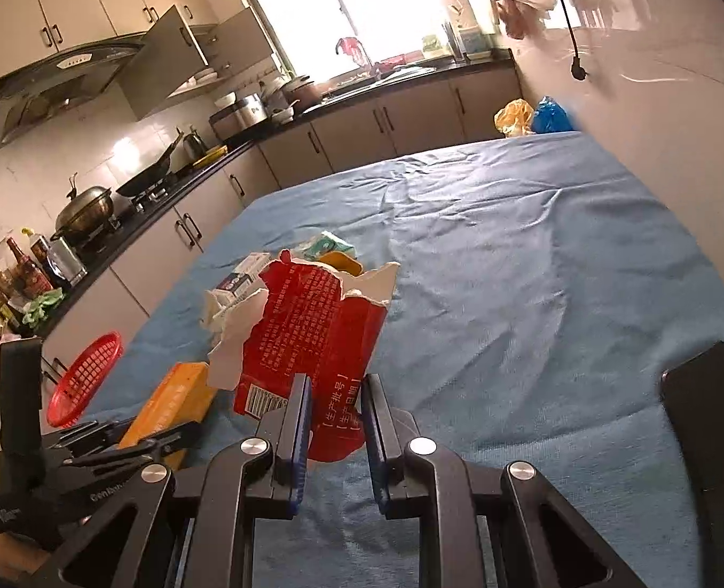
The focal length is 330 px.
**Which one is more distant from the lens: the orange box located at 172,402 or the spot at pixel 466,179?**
The spot at pixel 466,179.

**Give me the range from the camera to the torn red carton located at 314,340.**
About 13.1 cm.

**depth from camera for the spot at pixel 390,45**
About 162.2 cm.

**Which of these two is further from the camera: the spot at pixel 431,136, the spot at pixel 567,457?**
The spot at pixel 431,136.

